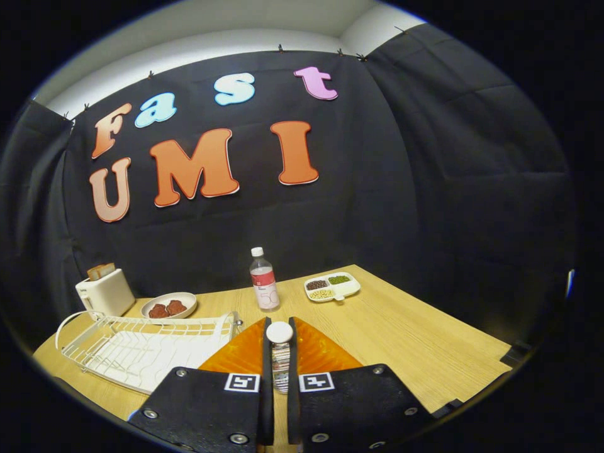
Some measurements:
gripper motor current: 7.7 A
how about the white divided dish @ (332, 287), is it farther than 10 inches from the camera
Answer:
yes
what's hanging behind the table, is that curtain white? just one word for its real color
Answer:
black
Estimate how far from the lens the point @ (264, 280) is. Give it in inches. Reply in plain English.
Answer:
Seen from the camera, the point @ (264, 280) lies at a depth of 17.8 inches.
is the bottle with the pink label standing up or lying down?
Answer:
it's standing upright.
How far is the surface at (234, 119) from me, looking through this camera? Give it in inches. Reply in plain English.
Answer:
The surface at (234, 119) lies at roughly 26.2 inches from the camera.
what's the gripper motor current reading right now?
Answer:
7.7 A
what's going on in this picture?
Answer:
a gripper with orange fingers is over a wooden table with a dish rack, a toaster, a bottle and some dishes of food, in front of a black curtain with colorful letters on it.
